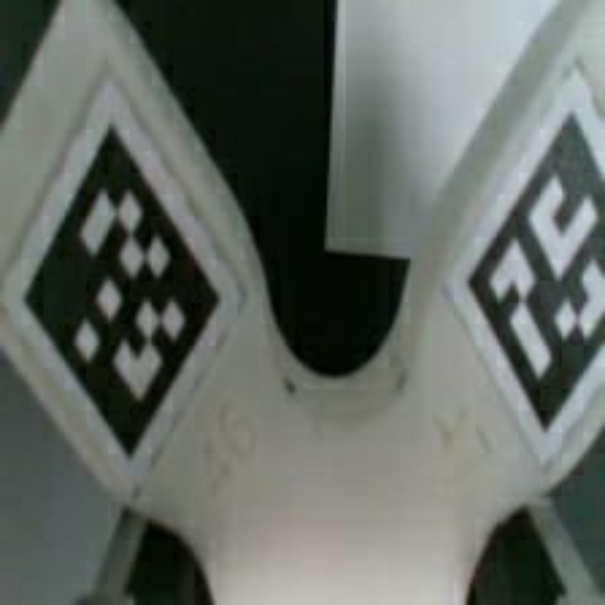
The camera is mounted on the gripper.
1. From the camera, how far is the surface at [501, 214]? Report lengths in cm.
6.1 cm
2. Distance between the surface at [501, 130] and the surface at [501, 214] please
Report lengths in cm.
0.7 cm
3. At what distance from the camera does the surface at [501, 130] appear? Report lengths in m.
0.062 m
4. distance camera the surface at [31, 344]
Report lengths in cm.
6.2 cm
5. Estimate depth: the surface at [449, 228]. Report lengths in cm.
6.3 cm
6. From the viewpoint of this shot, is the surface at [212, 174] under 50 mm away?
no
